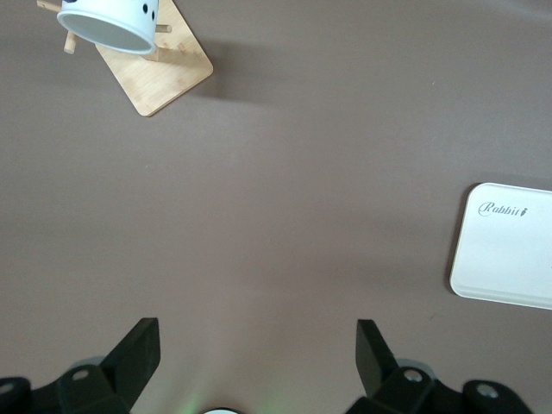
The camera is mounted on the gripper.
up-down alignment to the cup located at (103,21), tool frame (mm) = 247 up
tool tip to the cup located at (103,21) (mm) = 371
